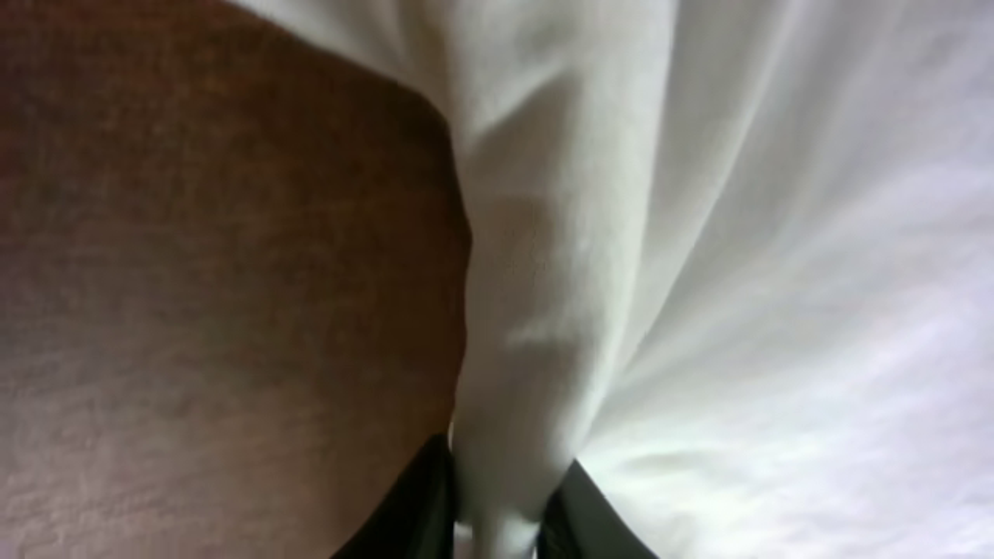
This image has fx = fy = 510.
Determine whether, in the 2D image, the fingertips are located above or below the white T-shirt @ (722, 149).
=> The fingertips appear below the white T-shirt @ (722, 149) in the 2D image.
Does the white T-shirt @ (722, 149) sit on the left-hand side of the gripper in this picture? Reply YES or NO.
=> NO.
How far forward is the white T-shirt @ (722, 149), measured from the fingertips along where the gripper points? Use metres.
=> Still 0.036m.
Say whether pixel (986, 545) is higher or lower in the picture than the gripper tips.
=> Pixel (986, 545) is lower in the picture.
